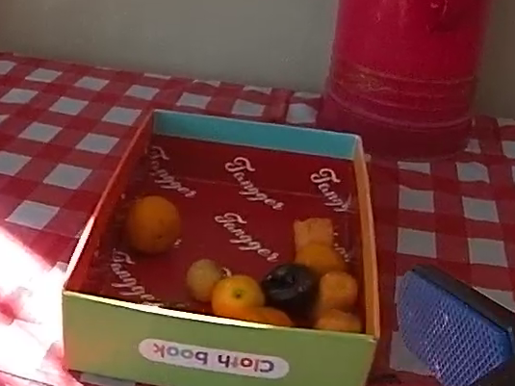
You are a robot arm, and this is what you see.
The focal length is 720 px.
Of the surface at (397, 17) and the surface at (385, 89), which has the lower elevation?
the surface at (385, 89)
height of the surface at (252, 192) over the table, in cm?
0.0 centimeters
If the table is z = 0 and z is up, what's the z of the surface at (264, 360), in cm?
3.4 centimeters
